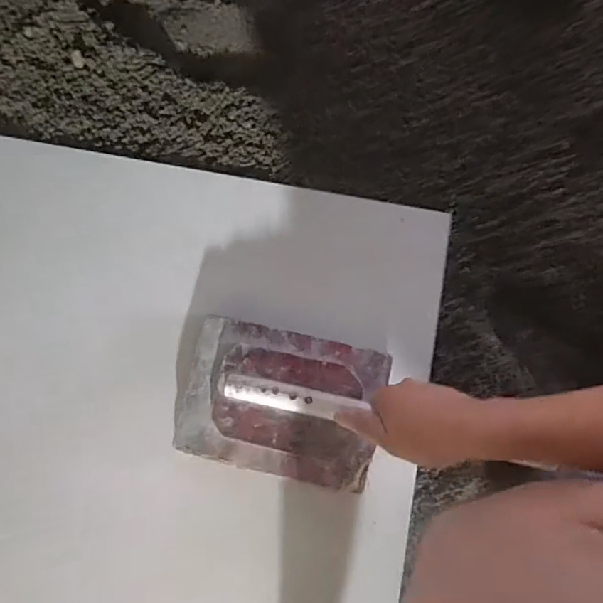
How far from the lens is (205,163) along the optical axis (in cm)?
63.7

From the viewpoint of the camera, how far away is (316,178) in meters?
0.63

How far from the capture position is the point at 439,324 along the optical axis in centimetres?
58.7

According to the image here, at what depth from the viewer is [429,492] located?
0.55 m

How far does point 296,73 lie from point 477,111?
24.4 centimetres

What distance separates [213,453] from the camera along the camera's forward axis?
51.7 cm

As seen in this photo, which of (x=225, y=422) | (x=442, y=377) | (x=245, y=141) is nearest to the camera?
(x=225, y=422)

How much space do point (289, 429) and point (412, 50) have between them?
536mm

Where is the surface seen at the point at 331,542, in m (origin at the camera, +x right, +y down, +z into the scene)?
(0.034, 0.277, 0.546)

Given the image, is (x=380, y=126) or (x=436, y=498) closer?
(x=436, y=498)

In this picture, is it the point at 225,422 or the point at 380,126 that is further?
the point at 380,126

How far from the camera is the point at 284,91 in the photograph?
64.5 centimetres

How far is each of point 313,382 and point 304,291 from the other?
5.42 inches

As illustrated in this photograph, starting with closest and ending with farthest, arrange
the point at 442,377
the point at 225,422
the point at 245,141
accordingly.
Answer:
the point at 225,422
the point at 442,377
the point at 245,141

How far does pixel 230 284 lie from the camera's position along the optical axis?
1.944ft

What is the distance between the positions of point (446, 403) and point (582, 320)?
0.26m

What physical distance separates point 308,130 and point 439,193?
193 mm

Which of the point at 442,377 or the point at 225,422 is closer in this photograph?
the point at 225,422

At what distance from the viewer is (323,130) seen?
2.101ft

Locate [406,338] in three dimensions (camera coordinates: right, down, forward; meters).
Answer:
(0.129, 0.046, 0.586)

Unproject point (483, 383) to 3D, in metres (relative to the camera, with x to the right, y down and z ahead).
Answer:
(0.215, 0.097, 0.564)

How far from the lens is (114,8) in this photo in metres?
0.70

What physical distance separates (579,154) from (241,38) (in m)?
0.47
